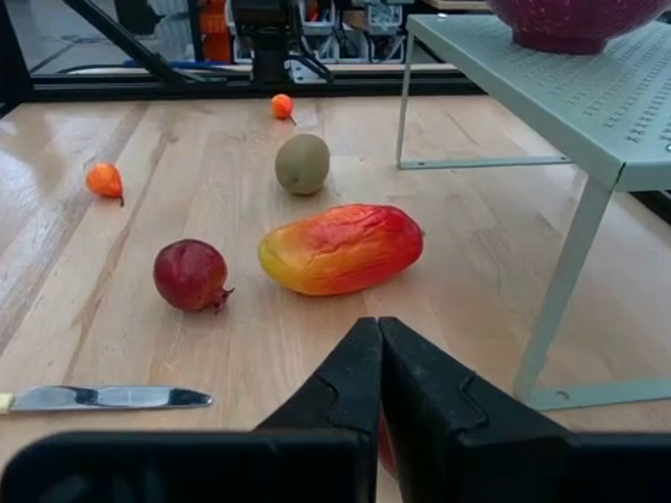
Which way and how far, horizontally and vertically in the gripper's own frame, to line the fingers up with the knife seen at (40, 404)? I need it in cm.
17.4 cm to the left, then 11.3 cm down.

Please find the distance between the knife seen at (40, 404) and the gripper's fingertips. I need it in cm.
Approx. 23.6 cm.

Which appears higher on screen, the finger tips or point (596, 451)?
The finger tips.

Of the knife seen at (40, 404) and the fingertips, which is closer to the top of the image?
The fingertips.

